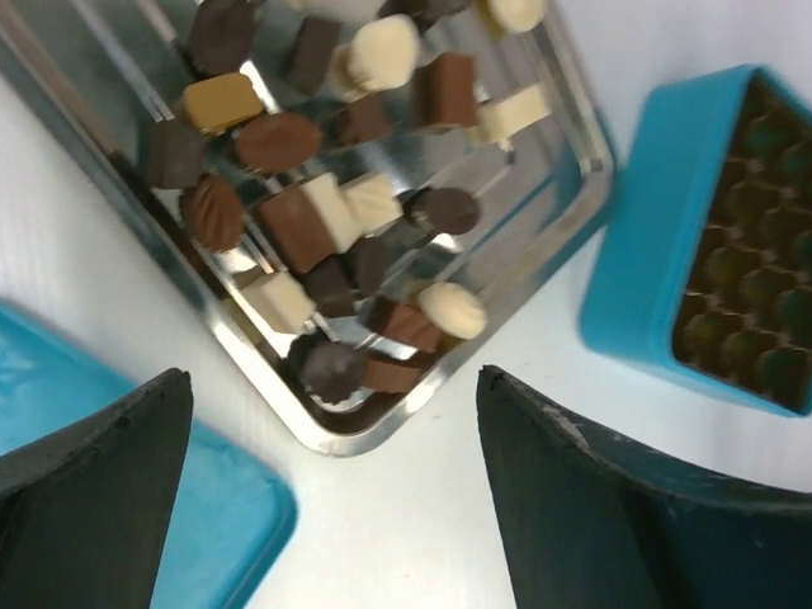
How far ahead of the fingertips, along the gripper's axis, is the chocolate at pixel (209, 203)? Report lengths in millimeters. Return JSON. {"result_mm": 100}
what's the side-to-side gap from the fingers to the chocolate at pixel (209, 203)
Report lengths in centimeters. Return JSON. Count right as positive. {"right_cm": -5.2}
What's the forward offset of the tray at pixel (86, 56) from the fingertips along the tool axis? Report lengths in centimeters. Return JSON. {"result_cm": 13.5}
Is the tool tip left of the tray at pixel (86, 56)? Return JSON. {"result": false}
